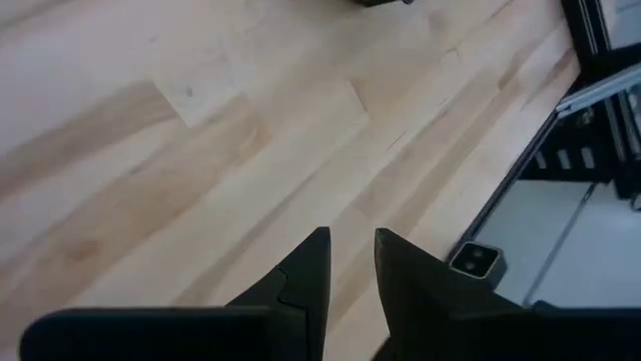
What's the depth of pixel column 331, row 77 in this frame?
11.2 in
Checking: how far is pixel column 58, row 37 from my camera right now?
7.4 in
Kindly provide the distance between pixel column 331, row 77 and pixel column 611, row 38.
20.3 in
